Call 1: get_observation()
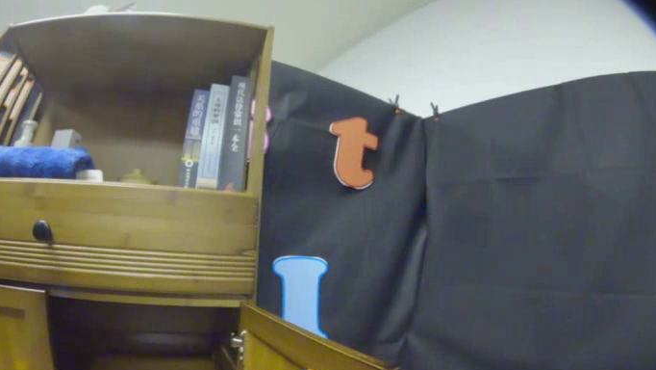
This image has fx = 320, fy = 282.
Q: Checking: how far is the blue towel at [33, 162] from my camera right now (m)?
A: 0.251 m
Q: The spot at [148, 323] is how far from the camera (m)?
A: 0.463 m
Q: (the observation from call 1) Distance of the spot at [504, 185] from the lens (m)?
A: 0.775 m
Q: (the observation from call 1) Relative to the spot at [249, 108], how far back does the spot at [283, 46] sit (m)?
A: 1.836 m
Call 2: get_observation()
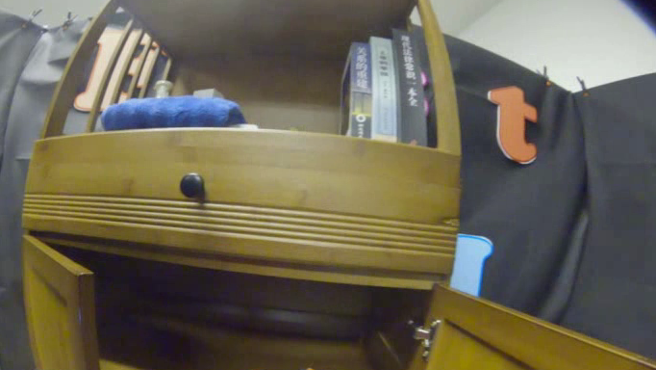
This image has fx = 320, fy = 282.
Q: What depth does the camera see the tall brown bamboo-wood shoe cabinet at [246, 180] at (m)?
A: 0.272 m
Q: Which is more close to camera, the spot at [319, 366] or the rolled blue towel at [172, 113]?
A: the rolled blue towel at [172, 113]
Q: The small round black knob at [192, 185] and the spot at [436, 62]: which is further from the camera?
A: the spot at [436, 62]
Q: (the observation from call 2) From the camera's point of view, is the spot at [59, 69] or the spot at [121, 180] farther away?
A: the spot at [59, 69]
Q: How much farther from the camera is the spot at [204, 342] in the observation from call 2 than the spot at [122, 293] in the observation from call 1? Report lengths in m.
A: 0.156 m
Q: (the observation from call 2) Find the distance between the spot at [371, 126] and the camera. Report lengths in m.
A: 0.417 m
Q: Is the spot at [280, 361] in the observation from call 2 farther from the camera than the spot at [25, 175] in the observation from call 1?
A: yes
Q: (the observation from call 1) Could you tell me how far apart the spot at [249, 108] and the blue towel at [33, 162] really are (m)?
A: 0.351 m
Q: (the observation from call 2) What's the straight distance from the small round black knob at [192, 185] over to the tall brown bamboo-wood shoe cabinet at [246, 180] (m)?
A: 0.050 m
